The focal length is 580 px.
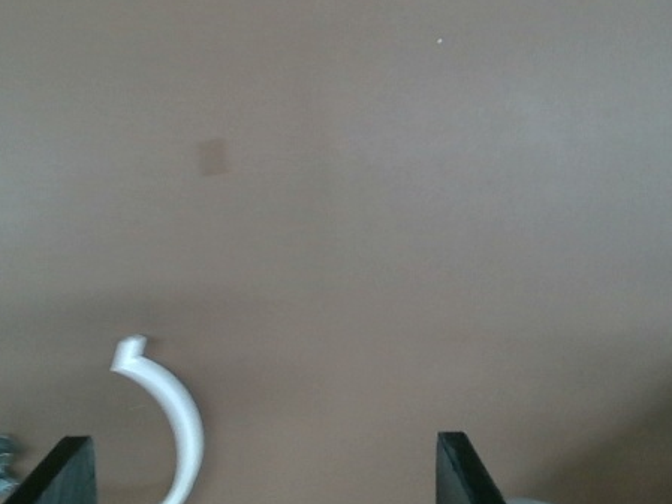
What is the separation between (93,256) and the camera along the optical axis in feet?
1.57

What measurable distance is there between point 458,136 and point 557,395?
23.7cm

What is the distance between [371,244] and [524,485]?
0.25m

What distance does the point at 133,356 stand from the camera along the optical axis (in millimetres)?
480

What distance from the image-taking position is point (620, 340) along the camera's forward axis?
1.670 ft

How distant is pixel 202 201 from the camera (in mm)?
481

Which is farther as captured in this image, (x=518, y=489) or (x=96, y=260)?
(x=518, y=489)

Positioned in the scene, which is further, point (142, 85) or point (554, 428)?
point (554, 428)

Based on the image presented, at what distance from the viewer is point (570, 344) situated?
19.96 inches

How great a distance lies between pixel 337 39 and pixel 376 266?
19.3 centimetres

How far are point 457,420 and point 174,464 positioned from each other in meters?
0.24

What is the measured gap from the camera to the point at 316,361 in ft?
1.63

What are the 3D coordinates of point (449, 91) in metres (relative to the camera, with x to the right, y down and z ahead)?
(0.095, -0.135, 0.486)

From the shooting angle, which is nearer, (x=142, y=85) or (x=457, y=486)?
(x=457, y=486)

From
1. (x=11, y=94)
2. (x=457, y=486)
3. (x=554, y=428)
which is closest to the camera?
(x=457, y=486)

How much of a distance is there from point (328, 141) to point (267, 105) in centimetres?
5.9

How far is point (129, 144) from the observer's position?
47.4cm

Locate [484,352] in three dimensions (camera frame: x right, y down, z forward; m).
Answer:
(0.125, 0.085, 0.503)

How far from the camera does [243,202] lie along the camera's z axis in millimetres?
483

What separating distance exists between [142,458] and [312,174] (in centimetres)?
28.2

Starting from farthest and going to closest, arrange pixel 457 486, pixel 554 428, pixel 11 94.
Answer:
pixel 554 428
pixel 11 94
pixel 457 486

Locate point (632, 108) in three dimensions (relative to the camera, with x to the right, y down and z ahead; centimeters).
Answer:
(25.0, -12.2, 49.6)

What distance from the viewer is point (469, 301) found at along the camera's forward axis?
50.0cm
